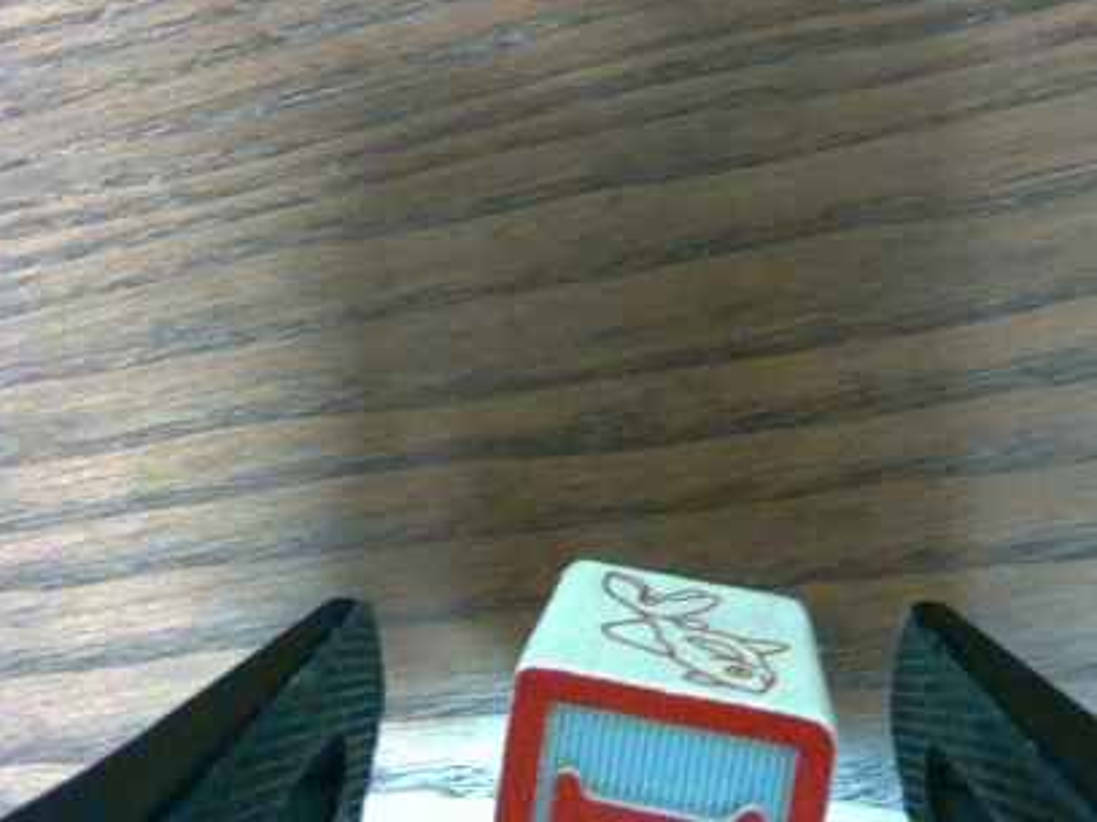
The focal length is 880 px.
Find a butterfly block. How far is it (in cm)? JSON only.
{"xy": [672, 710], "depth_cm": 7.6}
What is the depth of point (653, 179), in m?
0.10
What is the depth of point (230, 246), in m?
0.11
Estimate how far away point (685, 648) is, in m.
0.09
